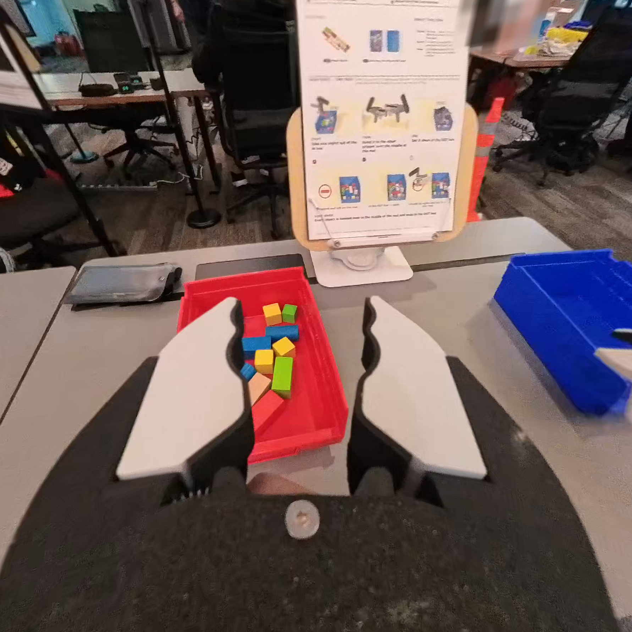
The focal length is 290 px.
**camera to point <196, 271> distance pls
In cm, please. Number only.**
66.6

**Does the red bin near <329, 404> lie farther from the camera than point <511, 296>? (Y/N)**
N

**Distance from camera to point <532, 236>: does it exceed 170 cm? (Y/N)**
N

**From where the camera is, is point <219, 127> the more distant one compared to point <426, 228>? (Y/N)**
Y

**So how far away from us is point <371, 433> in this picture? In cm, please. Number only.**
6.9

